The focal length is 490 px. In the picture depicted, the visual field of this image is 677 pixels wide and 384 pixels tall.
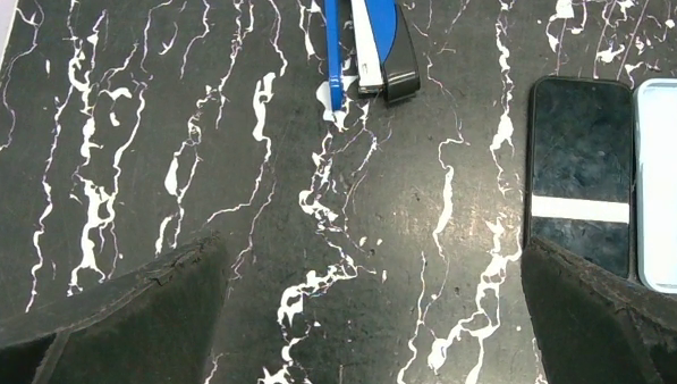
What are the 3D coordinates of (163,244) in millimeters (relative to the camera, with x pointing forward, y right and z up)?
(359, -123, -37)

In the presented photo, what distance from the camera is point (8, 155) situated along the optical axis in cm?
38.1

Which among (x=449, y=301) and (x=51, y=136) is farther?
(x=51, y=136)

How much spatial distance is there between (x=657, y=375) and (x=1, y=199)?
0.42 metres

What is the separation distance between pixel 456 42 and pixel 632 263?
0.20 meters

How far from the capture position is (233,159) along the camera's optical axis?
1.191ft

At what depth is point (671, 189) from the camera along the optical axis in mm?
324

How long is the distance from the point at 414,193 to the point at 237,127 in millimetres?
138

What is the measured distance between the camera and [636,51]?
34.3cm

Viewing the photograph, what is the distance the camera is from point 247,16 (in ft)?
1.24

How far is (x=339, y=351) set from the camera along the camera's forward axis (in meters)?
0.34

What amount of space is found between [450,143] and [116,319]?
11.41 inches

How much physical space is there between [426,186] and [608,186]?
0.13m

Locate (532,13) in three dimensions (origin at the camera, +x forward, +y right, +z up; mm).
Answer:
(356, 146, 135)

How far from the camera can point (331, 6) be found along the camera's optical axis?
33.4cm

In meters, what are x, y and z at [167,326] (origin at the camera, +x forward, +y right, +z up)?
(0.111, -0.037, -0.029)

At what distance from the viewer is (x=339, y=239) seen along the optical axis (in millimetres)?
347

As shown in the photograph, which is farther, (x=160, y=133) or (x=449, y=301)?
(x=160, y=133)

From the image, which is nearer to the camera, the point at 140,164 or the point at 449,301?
the point at 449,301

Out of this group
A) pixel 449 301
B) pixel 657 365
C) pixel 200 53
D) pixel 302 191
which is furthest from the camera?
pixel 200 53

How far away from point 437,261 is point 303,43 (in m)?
0.19

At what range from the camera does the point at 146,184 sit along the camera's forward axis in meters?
0.37

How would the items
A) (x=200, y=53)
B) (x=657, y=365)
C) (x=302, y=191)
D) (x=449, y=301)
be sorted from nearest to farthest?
(x=657, y=365), (x=449, y=301), (x=302, y=191), (x=200, y=53)
